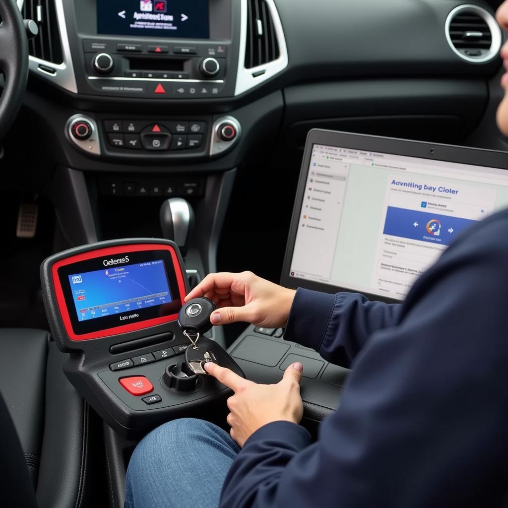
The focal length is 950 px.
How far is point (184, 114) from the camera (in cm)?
175.5
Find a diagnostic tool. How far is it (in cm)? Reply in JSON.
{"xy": [127, 332], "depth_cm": 133.9}
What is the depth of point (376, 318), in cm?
126.4
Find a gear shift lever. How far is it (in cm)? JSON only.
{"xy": [177, 222], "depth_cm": 161.8}
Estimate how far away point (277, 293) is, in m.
1.307
